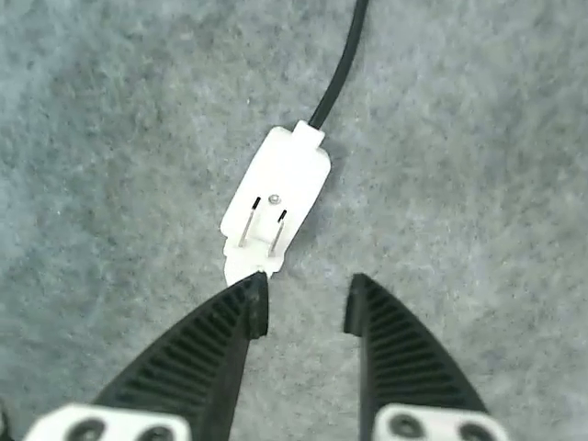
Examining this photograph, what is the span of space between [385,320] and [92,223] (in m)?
0.15

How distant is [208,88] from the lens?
169 millimetres

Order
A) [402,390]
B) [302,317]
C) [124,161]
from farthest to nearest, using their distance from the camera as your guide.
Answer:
1. [302,317]
2. [124,161]
3. [402,390]

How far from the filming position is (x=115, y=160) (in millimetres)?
181

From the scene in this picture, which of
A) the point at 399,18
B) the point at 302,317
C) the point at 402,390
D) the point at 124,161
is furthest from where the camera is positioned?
the point at 302,317

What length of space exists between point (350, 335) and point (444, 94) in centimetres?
12.6

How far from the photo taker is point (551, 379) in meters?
0.23

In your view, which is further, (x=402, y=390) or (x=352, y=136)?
(x=352, y=136)

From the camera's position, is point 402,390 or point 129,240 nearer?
point 402,390

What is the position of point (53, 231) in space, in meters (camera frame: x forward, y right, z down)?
(0.194, -0.117, 0.005)

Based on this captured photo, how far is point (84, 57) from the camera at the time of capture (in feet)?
0.54

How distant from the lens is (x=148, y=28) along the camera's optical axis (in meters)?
0.16

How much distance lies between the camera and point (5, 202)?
0.19m

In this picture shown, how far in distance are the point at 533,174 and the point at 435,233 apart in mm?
49

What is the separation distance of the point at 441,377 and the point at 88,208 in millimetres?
167

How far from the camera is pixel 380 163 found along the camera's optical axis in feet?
0.59

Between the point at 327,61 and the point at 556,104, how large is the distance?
9.6 cm

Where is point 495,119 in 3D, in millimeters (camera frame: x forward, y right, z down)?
(174, 80, -42)

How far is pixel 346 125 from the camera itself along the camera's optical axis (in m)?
0.17

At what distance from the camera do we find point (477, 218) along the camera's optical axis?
0.19 m

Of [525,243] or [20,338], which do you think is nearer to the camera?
[525,243]

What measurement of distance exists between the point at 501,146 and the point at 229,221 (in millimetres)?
120

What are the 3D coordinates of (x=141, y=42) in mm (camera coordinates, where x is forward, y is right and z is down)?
(163, -64, -70)
